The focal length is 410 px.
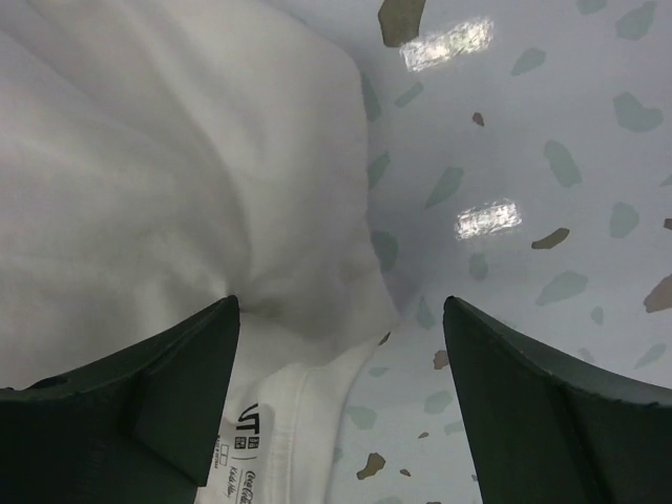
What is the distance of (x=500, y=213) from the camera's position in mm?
152

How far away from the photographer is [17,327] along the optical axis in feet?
0.52

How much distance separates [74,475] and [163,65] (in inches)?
4.92

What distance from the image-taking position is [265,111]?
0.14m

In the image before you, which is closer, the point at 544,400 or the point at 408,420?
the point at 544,400

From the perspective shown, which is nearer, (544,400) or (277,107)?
(544,400)

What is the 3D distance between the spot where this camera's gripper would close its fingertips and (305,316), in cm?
2.3

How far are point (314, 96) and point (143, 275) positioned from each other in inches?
3.71

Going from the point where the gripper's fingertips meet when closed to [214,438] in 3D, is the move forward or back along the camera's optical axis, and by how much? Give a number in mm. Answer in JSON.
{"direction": "back", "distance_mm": 31}

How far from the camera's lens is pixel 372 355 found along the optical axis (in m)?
0.18

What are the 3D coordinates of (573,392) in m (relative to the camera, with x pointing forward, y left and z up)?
(0.065, -0.037, -0.021)

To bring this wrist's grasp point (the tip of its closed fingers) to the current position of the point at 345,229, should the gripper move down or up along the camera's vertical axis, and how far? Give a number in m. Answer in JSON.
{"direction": "up", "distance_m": 0.029}

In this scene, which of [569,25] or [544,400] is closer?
[544,400]

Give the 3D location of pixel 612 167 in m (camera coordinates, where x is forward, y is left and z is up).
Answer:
(0.144, -0.095, 0.032)

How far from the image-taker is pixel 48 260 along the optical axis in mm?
156

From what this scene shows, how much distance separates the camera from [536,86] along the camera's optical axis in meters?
0.14

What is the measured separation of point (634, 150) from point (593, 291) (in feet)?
0.18

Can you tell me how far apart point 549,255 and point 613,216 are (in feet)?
0.09

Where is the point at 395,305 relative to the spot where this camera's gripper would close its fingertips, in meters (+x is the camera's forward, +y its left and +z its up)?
(0.018, -0.022, -0.001)

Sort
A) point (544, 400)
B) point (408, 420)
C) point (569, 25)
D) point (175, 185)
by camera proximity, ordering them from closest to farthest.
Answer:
point (544, 400), point (569, 25), point (175, 185), point (408, 420)

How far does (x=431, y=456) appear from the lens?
19.7 cm

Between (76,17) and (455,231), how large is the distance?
14.7cm

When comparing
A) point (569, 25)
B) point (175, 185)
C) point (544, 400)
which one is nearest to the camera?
point (544, 400)

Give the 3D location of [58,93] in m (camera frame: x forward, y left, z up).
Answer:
(0.141, 0.099, 0.057)

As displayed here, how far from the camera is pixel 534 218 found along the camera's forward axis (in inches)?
5.99

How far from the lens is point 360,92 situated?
0.453 ft

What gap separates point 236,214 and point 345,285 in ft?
0.16
